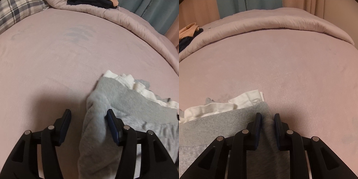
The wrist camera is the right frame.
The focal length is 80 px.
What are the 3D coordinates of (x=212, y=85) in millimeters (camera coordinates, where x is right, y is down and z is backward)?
(-125, -10, -161)

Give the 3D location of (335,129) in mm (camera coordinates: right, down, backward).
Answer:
(108, 61, -94)

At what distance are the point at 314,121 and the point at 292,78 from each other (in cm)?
8.8

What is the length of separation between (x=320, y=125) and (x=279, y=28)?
0.418m

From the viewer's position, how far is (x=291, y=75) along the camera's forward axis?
0.526 feet

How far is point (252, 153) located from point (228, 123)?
5.2cm

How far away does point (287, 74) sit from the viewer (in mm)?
164

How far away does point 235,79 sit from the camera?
0.166m

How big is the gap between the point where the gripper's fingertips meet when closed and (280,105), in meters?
0.026

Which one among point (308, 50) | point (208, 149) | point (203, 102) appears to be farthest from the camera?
point (308, 50)

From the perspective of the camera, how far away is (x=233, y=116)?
10.7cm

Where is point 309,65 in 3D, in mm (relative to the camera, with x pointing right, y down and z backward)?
(94, -57, -177)

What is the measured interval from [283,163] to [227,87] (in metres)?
0.159

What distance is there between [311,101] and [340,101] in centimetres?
7.2

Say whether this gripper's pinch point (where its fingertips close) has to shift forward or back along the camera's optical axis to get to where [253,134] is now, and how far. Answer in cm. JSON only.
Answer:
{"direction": "back", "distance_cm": 5.6}

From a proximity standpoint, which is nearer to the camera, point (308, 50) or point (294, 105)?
point (294, 105)

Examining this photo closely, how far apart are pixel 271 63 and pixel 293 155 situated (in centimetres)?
17.6

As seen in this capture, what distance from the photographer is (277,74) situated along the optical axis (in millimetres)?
164

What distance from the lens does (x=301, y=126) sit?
0.346ft

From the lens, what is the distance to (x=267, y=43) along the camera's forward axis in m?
0.244

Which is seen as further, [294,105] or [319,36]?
[319,36]

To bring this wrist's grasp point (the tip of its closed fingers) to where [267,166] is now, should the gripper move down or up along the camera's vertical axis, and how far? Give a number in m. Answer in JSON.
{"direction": "down", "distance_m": 0.052}

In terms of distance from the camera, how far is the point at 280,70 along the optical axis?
17.0 cm

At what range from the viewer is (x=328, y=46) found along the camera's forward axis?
24.1cm

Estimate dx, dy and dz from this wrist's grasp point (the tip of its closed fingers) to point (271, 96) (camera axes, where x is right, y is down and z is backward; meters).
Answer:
(0.002, -0.033, -0.010)

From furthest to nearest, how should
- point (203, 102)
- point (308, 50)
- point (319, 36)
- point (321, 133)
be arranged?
point (319, 36), point (308, 50), point (203, 102), point (321, 133)

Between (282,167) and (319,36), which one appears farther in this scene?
(319,36)
